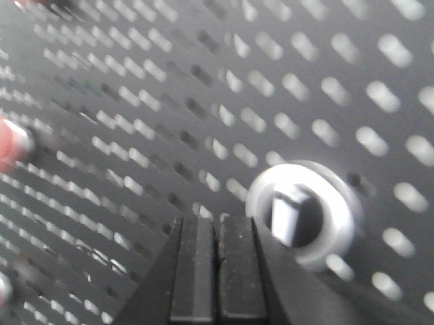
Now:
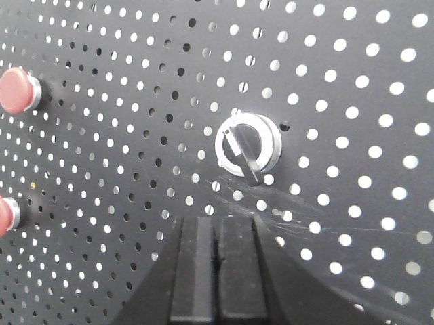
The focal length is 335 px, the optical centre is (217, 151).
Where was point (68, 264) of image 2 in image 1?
out of view
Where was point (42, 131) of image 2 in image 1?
[28, 186]
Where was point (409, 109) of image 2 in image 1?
out of view
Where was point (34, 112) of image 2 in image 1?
[19, 163]
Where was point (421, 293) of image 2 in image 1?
out of view
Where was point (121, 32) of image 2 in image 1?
[116, 59]
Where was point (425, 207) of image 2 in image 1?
out of view
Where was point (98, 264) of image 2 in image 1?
out of view
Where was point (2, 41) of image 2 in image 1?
out of view
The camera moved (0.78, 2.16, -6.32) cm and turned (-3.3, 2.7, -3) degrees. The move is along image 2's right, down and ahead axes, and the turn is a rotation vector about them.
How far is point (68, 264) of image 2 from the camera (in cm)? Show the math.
Match in image 1: out of view, so can't triangulate
Estimated depth ≈ 29.4 cm
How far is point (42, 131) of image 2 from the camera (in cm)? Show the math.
Match in image 1: (28, 186)
Lens distortion: small
Corrected for the turn = (28, 186) rotated by (3.3, -2.7, 3) degrees = (6, 157)
Shift in x = 6 − 42 = -36 px
Pixels from centre = 6 − 217 = -211 px
Depth = (focal length × move right − pixels from centre × move ahead) ÷ shift = (335 × 0.78 − (-211) × (-6.32)) ÷ (-36) = (261.3 − 1333.52) ÷ (-36) = -1072.22 ÷ (-36) = 29.8 cm
